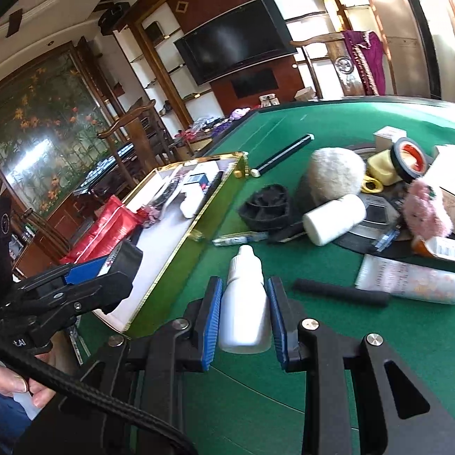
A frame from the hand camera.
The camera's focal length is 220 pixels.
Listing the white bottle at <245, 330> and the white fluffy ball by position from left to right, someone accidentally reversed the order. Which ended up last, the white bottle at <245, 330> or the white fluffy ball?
the white bottle

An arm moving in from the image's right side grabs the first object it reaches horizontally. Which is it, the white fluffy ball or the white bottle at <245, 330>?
the white fluffy ball

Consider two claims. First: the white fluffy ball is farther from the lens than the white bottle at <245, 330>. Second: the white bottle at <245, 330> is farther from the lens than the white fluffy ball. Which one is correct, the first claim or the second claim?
the first claim

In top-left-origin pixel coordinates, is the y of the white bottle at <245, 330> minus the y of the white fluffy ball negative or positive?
positive

